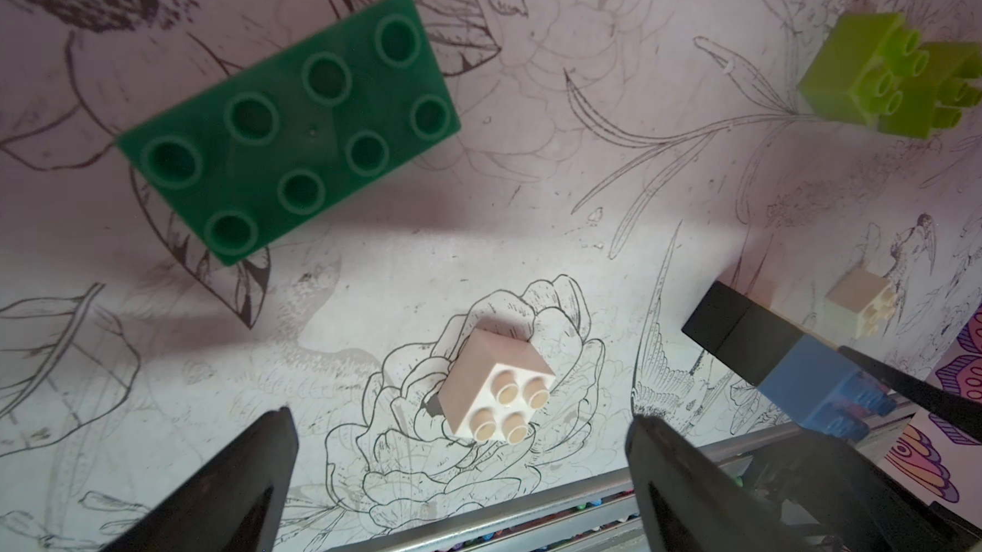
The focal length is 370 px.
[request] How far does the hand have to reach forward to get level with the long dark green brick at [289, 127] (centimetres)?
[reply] The long dark green brick at [289, 127] is 1.4 centimetres ahead.
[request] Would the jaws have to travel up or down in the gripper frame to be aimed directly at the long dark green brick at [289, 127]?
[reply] In gripper coordinates, pointing straight at the long dark green brick at [289, 127] requires the gripper to move up.
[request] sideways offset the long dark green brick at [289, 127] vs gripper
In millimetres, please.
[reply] Should be 36 millimetres left.
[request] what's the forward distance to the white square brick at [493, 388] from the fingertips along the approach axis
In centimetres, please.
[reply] 3.0 centimetres forward.
